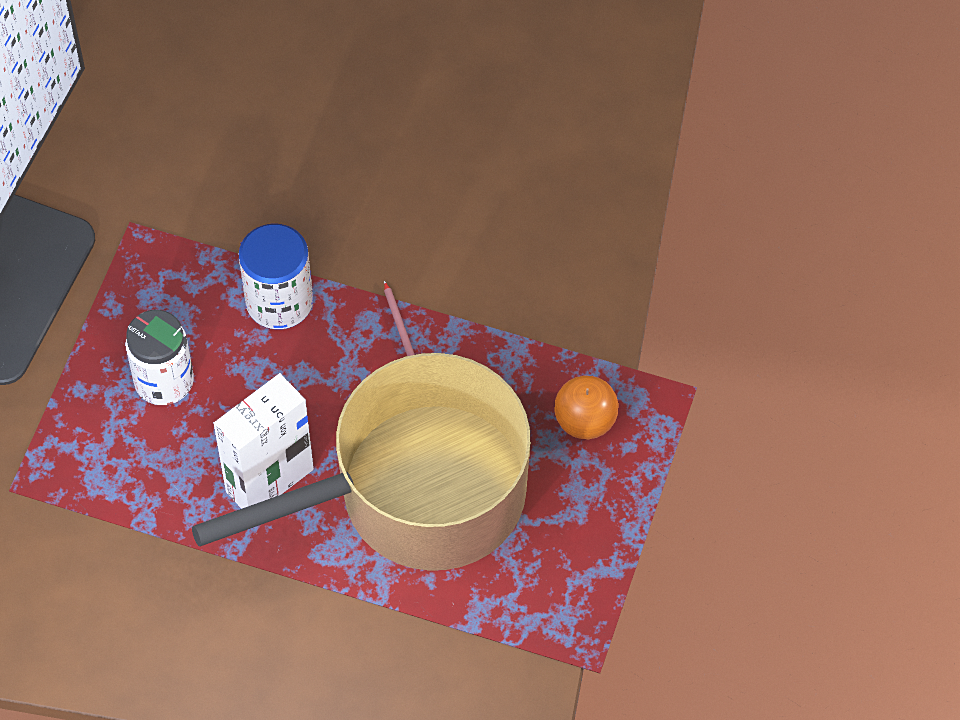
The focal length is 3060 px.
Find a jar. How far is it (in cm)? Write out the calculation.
Position in the image: (159, 357)
Opposite edges: (130, 363), (188, 351)
Size in the image = √((188 - 130)² + (363 - 351)²) = 59 px
True size ≈ 6.2 cm
Depth = focal length × true size / size in the image = 3060 × 6.2 / 59 = 321.6 cm
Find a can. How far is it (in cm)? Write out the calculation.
Position in the image: (276, 276)
Opposite edges: (242, 280), (309, 272)
Size in the image = √((309 - 242)² + (280 - 272)²) = 67 px
True size ≈ 7.1 cm
Depth = focal length × true size / size in the image = 3060 × 7.1 / 67 = 324.3 cm
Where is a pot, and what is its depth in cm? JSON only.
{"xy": [418, 465], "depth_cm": 325.6}
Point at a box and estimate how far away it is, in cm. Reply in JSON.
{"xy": [264, 443], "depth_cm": 312.0}
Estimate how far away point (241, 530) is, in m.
3.086
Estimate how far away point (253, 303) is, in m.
3.301
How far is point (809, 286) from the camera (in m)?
4.152
